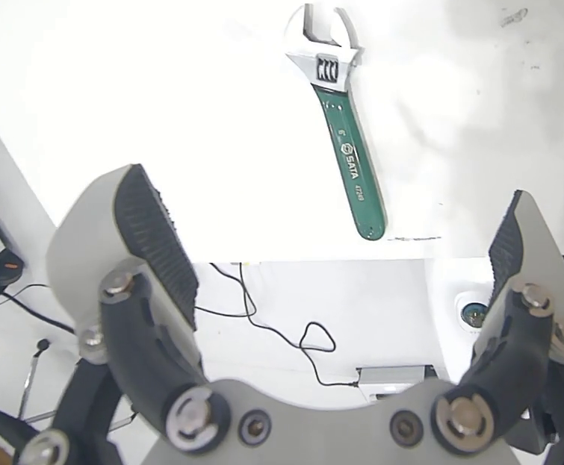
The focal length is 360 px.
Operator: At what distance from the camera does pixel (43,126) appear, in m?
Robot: It's about 0.315 m away.
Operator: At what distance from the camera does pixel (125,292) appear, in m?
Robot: It's about 0.093 m away.
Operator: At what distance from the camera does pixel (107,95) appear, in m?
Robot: It's about 0.268 m away.
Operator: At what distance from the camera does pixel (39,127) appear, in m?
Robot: It's about 0.317 m away.
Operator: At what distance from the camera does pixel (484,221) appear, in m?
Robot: It's about 0.214 m away.
